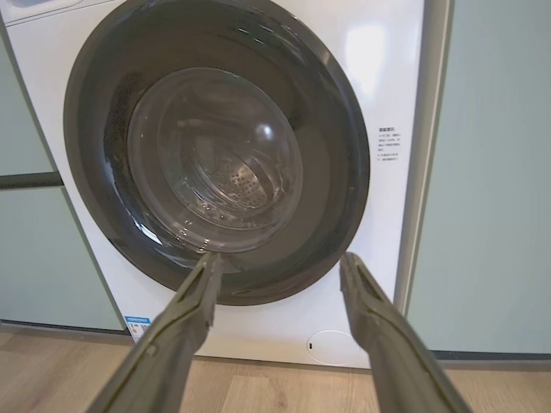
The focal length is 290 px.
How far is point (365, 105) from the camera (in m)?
0.412
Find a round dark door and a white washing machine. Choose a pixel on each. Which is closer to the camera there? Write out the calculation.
Round dark door: at (213, 155), depth: about 50.5 cm
White washing machine: at (380, 78), depth: about 40.0 cm
Compare the depths: 40.0 < 50.5
Closer to the camera: white washing machine
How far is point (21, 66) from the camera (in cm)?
46.2
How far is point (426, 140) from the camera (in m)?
0.439
